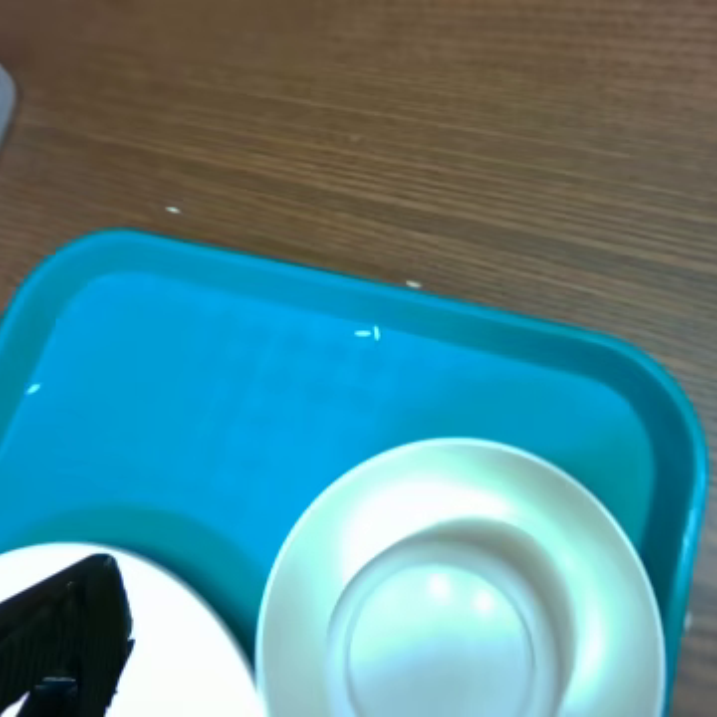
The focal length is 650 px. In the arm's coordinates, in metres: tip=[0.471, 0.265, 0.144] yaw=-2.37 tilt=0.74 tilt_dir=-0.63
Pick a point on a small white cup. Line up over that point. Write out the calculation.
Small white cup: pixel (451, 620)
Where the gripper would land: (473, 579)
Gap right in the image ≈ -0.005 m
Gap up in the image ≈ -0.009 m
Image right, in the arm's axes = (cos(yaw), sin(yaw)) = (cos(-2.37), sin(-2.37)) = (-0.717, -0.697)
Image up, in the arm's axes = (-sin(yaw), cos(yaw)) = (0.697, -0.717)
Move = gap right · image right + gap up · image up = -0.005 · (-0.717, -0.697) + (-0.009) · (0.697, -0.717) = (-0.003, 0.010) m
Goal = tip + move = (0.471, 0.265) + (-0.003, 0.010) = (0.468, 0.275) m
Distance to move = √((-0.003)² + 0.010²) = 0.010 m
Lined up before the move (within 0.02 m)? 0.010 < 0.02, so yes
